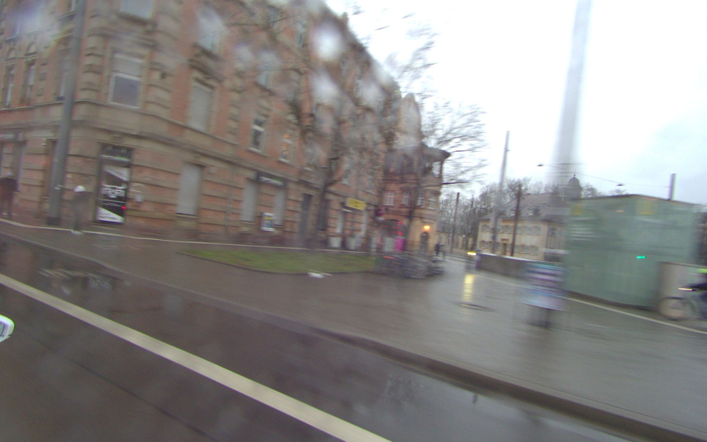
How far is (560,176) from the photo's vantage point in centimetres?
734

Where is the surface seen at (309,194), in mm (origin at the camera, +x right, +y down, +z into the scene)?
(-3176, -2420, 25311)

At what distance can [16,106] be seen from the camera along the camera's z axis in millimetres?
17966

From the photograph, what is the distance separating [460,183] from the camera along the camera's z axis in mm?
27169

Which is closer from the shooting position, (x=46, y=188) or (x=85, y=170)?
(x=85, y=170)

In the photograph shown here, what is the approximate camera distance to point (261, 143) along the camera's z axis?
21.4 meters

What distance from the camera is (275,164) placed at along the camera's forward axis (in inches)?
869

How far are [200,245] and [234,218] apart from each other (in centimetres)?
453

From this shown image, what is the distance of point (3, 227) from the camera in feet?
39.3

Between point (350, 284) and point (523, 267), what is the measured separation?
1767 centimetres

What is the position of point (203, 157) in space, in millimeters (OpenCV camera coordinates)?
(-7268, -3378, 17399)

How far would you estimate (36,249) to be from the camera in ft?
31.6

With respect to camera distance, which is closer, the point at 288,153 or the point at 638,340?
the point at 638,340

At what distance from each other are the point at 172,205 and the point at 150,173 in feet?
5.38

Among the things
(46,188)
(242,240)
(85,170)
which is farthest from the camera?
(242,240)

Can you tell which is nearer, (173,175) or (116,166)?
(116,166)

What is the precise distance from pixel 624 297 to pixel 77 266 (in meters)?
17.2

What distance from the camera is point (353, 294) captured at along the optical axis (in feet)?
28.1

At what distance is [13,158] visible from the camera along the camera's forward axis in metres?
17.7

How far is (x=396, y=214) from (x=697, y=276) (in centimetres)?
3358

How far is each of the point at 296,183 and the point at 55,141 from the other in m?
12.3

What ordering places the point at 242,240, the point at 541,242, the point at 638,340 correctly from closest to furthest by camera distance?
1. the point at 638,340
2. the point at 242,240
3. the point at 541,242

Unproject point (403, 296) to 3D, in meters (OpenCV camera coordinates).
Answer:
(1.23, 1.61, 9.30)
